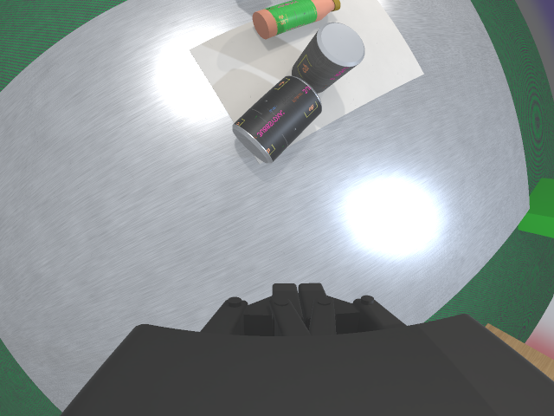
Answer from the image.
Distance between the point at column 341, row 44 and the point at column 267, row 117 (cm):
13.0 centimeters
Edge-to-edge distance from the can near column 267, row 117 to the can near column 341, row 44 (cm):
1.8 centimeters
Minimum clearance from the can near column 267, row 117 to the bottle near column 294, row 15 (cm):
8.0 centimeters
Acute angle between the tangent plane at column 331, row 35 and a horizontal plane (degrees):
0 degrees
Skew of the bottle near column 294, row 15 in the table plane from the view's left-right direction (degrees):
32 degrees
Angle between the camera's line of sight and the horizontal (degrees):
76 degrees
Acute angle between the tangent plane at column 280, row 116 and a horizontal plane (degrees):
2 degrees
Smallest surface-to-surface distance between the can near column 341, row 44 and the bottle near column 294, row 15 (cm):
5.0 centimeters
